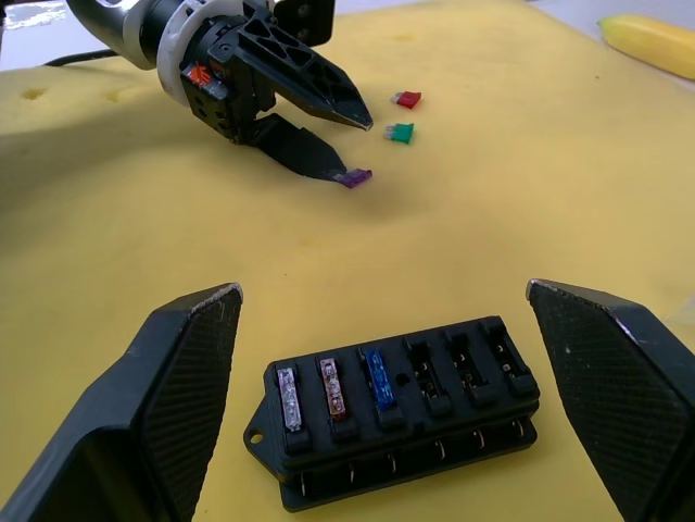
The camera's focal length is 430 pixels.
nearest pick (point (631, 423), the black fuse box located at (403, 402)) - point (631, 423)
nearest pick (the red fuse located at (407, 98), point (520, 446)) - point (520, 446)
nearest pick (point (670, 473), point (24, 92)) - point (670, 473)
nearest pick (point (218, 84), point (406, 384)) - point (406, 384)
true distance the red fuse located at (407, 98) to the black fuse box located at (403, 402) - 248 mm
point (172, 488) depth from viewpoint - 65 mm
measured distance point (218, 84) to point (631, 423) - 244 mm
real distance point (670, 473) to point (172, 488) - 73 mm
